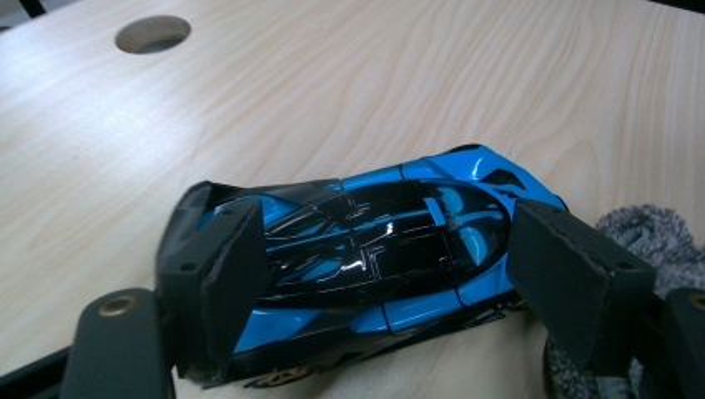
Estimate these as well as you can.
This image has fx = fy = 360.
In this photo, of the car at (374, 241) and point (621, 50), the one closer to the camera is the car at (374, 241).
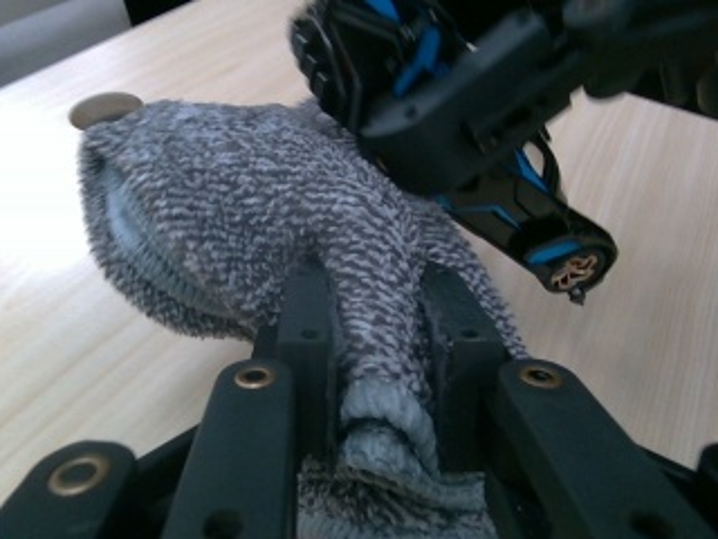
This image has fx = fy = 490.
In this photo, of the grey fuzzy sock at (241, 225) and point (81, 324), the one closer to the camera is the grey fuzzy sock at (241, 225).
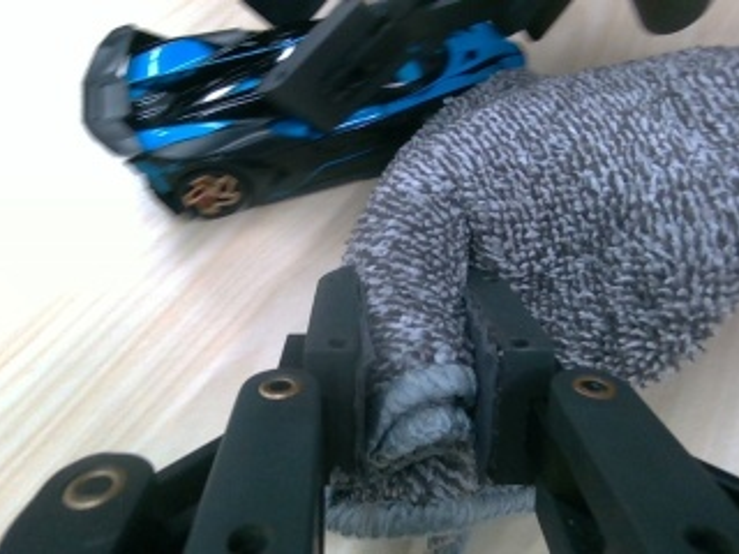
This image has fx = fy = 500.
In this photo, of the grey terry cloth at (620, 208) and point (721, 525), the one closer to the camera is point (721, 525).
